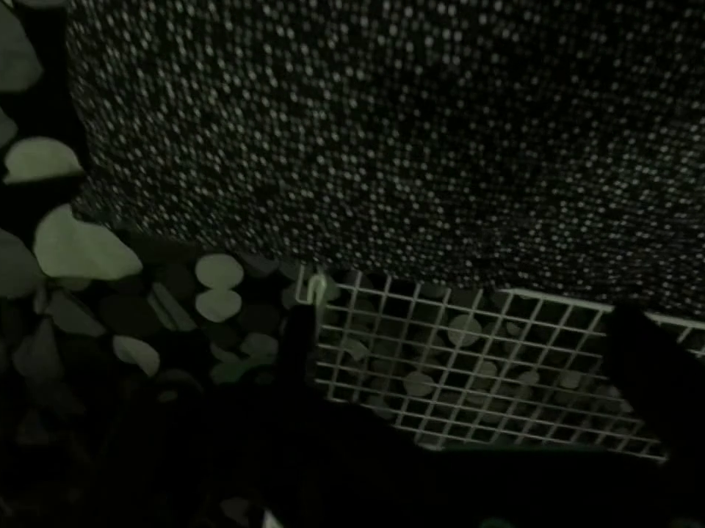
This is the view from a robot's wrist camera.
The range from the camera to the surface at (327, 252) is 43.5 cm.
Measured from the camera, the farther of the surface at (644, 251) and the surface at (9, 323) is the surface at (9, 323).
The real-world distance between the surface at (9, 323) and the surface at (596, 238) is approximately 71.5 cm.
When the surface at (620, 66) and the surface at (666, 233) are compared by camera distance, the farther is the surface at (666, 233).
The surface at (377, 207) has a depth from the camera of 39.8 cm.
